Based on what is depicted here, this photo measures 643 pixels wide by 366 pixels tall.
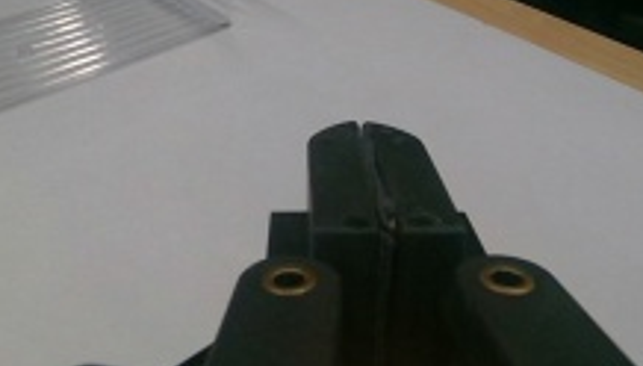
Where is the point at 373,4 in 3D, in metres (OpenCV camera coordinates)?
(0.038, -0.133, 0.470)

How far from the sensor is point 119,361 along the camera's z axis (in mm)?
236

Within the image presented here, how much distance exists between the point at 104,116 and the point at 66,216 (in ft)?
0.25

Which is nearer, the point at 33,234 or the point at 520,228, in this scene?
the point at 33,234

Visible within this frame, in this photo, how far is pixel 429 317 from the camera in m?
0.08

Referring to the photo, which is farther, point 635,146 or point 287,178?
point 635,146

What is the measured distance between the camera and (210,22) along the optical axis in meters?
0.42

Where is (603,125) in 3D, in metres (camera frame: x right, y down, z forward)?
(0.166, -0.034, 0.379)

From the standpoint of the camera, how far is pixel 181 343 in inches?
9.62

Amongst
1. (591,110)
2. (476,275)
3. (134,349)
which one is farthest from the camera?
(591,110)

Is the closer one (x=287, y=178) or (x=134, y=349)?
(x=134, y=349)

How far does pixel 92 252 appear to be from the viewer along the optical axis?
0.27 m

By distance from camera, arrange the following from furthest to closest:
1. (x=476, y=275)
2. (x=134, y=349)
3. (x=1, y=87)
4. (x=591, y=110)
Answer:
1. (x=591, y=110)
2. (x=1, y=87)
3. (x=134, y=349)
4. (x=476, y=275)

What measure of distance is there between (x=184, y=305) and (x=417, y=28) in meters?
0.28

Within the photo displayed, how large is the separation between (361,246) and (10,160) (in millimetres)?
276

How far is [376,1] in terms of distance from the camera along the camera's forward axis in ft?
1.55

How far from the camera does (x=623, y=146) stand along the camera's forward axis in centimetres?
36.6

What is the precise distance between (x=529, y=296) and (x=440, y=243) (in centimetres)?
1.3

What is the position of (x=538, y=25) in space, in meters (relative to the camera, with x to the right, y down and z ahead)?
(0.174, -0.127, 0.511)

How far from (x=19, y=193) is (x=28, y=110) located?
0.07 m

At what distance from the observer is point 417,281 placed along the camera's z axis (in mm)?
80

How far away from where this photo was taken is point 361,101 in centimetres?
37.2

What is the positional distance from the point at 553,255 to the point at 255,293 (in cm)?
25.4
